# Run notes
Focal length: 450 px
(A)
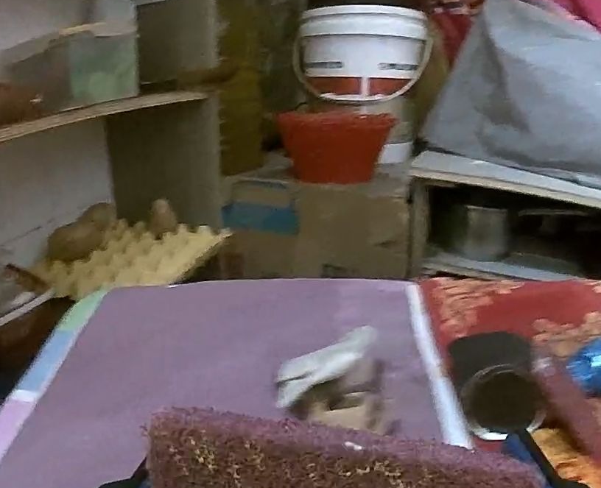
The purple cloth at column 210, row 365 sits 367 millimeters from the camera.
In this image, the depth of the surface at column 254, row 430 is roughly 79 millimeters.
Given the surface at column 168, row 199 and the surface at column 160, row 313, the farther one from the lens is the surface at column 168, row 199.
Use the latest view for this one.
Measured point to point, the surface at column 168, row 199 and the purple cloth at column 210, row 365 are 569 millimeters apart.
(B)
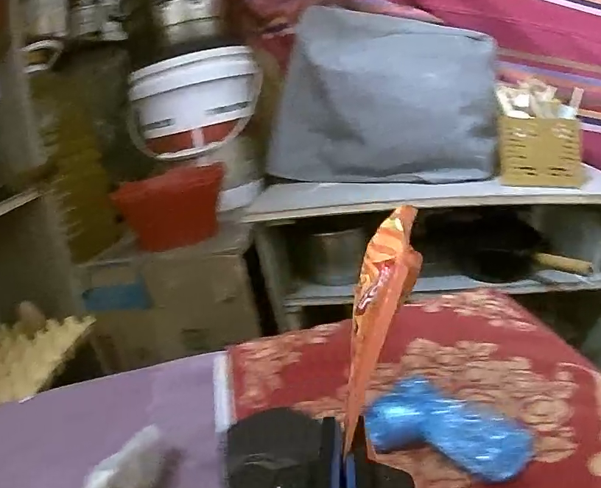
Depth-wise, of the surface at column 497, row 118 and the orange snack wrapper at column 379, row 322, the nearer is the orange snack wrapper at column 379, row 322.
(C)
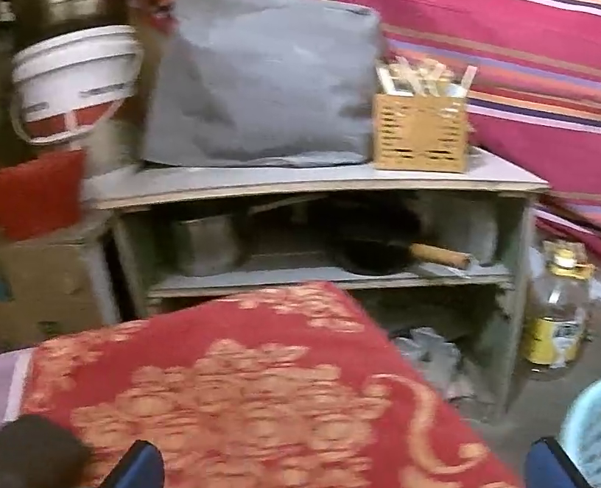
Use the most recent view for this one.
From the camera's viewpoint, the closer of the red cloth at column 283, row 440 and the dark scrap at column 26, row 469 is the dark scrap.
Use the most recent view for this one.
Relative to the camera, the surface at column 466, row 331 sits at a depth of 1011 millimeters.
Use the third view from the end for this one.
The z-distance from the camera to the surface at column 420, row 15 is 944 millimeters.
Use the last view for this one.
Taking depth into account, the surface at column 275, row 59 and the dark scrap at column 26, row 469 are 713 millimeters apart.
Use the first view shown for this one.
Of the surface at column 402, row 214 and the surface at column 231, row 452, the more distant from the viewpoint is the surface at column 402, row 214.
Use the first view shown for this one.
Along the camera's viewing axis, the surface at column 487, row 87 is 868 millimeters out.
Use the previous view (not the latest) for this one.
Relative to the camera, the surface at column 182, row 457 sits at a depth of 346 millimeters.
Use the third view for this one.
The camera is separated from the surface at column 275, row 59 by 753 millimeters.
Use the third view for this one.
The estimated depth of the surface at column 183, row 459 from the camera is 276 millimeters.
